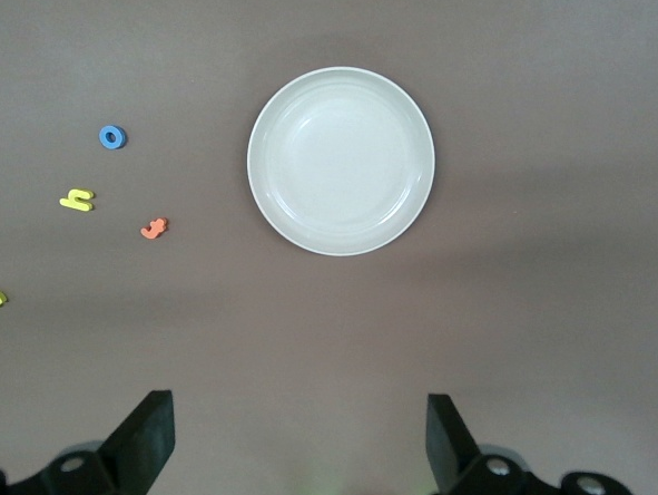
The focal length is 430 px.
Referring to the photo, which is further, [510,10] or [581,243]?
[581,243]

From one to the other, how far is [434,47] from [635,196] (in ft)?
0.928

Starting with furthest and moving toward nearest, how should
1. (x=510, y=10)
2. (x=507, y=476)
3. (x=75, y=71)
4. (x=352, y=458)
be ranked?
1. (x=352, y=458)
2. (x=75, y=71)
3. (x=510, y=10)
4. (x=507, y=476)

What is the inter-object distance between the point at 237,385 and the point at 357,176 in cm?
31.8

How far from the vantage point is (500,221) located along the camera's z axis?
1.616 ft

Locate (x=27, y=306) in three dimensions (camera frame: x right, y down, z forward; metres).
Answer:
(-0.383, 0.074, 0.544)

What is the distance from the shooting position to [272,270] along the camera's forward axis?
51.9 centimetres

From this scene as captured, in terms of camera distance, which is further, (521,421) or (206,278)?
(521,421)

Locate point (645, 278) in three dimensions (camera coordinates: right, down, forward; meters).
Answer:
(0.380, 0.037, 0.510)

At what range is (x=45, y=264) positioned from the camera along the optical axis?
0.526 meters

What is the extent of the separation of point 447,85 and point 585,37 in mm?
144

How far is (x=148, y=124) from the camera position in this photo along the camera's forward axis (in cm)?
46.9

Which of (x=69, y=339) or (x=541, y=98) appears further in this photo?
(x=69, y=339)

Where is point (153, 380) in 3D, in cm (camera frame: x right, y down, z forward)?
(-23.5, 17.8, 57.5)

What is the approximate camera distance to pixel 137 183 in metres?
0.490

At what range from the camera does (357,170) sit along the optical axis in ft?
1.558

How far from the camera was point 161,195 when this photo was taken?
49.4 cm

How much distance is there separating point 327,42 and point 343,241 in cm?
21.0

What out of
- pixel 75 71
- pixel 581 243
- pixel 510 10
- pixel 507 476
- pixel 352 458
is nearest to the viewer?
pixel 507 476

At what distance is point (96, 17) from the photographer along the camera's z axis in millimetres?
436

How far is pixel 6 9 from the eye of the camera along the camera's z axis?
437 millimetres

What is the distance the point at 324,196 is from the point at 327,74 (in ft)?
0.423

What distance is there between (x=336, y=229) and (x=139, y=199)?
0.230 m
